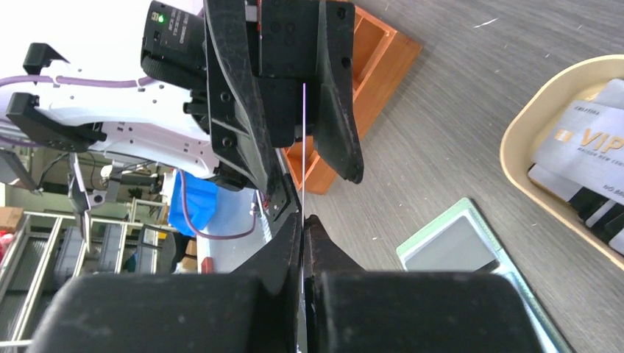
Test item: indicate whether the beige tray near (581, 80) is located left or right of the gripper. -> right
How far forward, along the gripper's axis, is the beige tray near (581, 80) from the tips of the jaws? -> 116 mm
